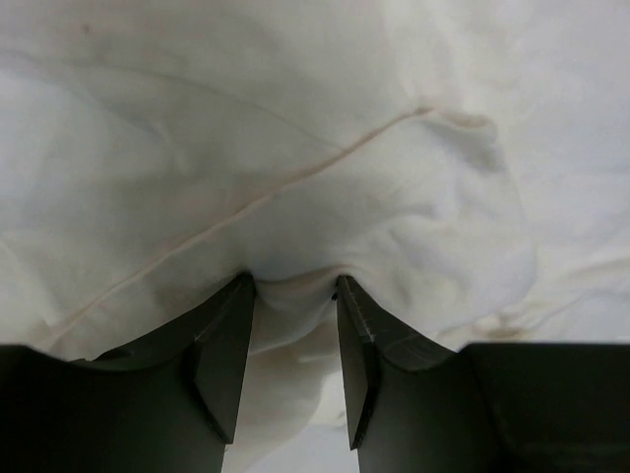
> Checking: how far is the spot at (98, 263) from my camera right now?
127 millimetres
> Report the depth value at the cream cloth at (295, 148).
126 millimetres
> distance from camera to the spot at (446, 178)?
143 millimetres
> Tell me how far into the scene the spot at (125, 17) sits, measured from the camera.
98 millimetres
